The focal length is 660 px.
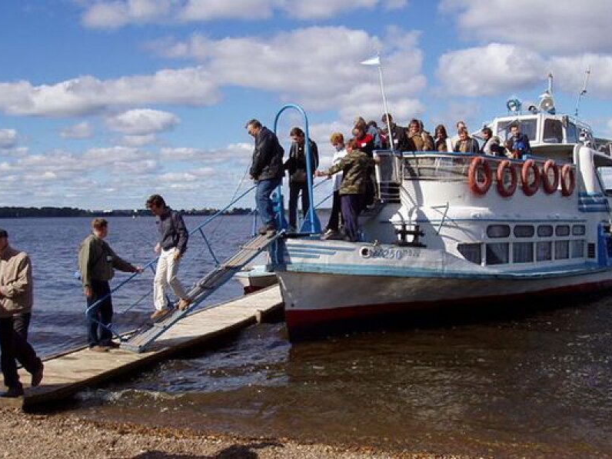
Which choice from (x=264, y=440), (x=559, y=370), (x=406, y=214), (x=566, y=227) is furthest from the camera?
(x=566, y=227)

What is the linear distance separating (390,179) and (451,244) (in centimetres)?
188

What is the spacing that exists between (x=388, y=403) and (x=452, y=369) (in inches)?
84.1

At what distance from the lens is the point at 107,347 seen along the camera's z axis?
1089cm

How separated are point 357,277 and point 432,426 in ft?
14.3

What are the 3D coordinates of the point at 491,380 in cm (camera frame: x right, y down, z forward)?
(290, 236, 1029)

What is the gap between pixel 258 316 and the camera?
14.7 m

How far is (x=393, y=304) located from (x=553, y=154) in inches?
365

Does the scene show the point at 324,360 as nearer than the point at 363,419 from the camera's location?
No

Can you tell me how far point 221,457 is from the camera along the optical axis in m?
6.86

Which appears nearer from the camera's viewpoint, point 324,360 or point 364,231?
point 324,360

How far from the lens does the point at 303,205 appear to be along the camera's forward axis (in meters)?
13.3

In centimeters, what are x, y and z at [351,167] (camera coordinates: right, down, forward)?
(86, -117, 1239)

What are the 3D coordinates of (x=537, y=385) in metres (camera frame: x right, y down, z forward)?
(3.52, 2.38, 10.03)

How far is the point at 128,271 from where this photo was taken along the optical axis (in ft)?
34.7

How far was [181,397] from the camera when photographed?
9.37 meters

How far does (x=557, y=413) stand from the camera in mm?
8724

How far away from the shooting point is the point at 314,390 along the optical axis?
9.87 m

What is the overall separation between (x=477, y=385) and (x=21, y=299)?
21.5 ft

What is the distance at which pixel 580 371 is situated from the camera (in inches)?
425

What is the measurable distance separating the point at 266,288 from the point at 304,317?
6402 mm

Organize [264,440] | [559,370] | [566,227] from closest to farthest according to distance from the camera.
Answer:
[264,440] → [559,370] → [566,227]
